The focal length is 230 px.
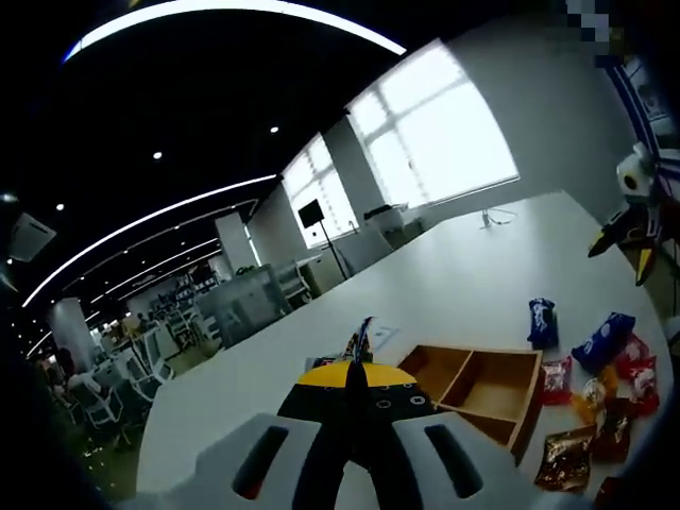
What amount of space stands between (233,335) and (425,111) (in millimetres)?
2711

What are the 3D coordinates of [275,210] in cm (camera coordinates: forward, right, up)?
(503.9, -182.8, 113.7)

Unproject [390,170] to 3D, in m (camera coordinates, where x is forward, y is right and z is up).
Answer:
(2.681, 0.494, 1.128)

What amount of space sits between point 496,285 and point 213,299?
1302 mm

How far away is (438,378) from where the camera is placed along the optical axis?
0.278 metres

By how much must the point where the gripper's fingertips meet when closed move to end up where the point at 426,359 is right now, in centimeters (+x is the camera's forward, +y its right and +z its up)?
(19.7, 12.4, -11.4)

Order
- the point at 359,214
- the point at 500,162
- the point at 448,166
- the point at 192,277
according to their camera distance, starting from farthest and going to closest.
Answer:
the point at 192,277 > the point at 359,214 > the point at 448,166 > the point at 500,162

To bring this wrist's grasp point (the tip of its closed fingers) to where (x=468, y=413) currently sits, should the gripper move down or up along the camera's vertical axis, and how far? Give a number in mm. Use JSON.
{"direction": "down", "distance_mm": 108}

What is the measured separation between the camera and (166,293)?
4052 mm

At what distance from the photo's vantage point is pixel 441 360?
299 mm

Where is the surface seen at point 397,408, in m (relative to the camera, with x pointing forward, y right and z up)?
(0.064, 0.016, -0.052)

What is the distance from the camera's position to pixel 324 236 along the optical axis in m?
4.048

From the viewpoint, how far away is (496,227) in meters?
0.943

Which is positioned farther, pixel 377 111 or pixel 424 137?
pixel 377 111

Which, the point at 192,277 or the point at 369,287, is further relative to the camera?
the point at 192,277

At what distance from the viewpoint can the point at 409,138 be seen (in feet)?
7.548

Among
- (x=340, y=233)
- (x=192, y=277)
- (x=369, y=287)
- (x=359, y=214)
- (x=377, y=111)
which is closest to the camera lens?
(x=369, y=287)

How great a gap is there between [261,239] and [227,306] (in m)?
5.202

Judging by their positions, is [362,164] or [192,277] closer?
[362,164]

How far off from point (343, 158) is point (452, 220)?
200.1 cm

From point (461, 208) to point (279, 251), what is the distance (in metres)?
4.449

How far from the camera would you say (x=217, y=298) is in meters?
1.077

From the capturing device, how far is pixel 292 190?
4.357 meters

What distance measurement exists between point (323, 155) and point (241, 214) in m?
3.261

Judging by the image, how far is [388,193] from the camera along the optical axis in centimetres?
285.9

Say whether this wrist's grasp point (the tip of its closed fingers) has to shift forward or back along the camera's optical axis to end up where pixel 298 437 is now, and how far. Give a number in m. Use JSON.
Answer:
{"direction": "back", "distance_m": 0.079}

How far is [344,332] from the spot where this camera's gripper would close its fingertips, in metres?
0.487
